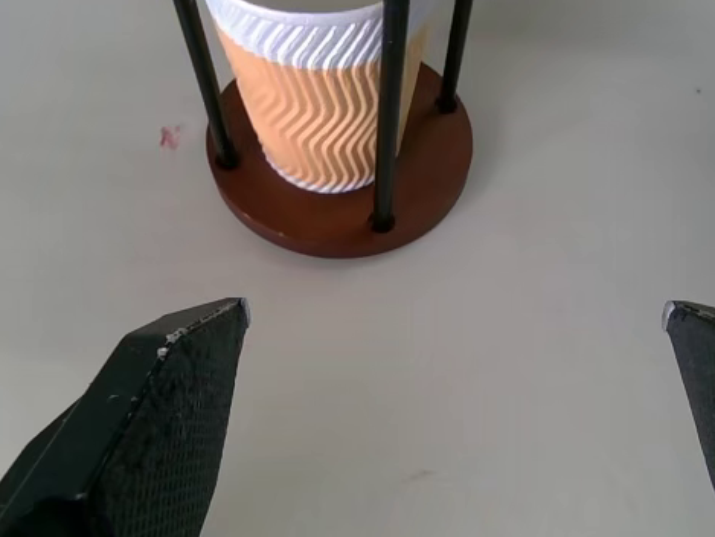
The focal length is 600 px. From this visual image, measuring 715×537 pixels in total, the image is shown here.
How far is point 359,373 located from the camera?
0.202m

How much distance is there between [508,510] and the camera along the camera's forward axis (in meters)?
0.182

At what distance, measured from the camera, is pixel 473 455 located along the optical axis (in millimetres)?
190

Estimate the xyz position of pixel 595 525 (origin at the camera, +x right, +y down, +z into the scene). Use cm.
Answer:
(7.3, 8.0, 17.9)

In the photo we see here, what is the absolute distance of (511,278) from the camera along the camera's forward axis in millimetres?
219

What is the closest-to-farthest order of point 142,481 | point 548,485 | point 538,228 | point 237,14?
1. point 142,481
2. point 237,14
3. point 548,485
4. point 538,228

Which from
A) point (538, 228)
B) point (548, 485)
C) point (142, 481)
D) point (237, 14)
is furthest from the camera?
point (538, 228)

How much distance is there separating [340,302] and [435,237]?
1.75 inches

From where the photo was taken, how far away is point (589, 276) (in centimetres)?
21.9

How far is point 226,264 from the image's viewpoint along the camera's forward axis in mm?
222

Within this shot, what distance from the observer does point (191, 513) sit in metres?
0.079

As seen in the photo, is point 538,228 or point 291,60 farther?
point 538,228

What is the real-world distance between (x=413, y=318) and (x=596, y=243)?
0.256 ft

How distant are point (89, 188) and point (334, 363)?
11.8 cm

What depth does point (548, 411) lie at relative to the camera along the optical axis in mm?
196

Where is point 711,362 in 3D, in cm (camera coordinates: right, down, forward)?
(5.2, 1.4, 8.4)

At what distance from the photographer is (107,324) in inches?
8.28

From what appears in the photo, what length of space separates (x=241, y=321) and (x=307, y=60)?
0.087 m

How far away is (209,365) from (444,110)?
0.182 meters

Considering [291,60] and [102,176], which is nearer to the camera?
[291,60]

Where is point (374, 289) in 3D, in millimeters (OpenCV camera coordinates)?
(6, 7, 218)

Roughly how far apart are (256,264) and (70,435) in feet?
0.526

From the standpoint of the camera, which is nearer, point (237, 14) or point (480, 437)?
point (237, 14)
